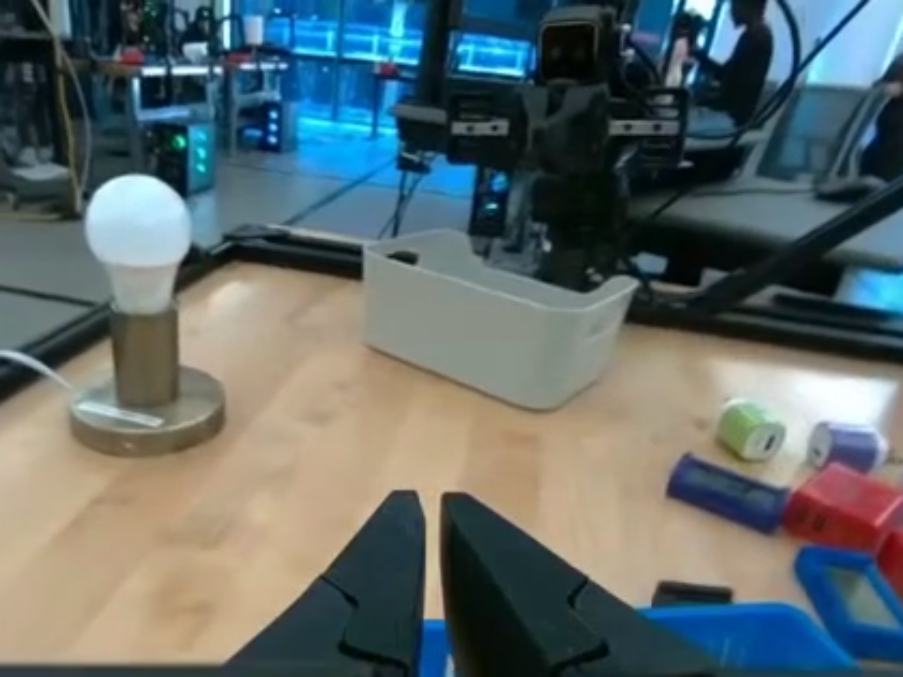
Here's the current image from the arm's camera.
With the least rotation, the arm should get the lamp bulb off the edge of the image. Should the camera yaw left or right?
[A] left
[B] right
B
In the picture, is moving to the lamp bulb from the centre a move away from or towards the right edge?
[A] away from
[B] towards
A
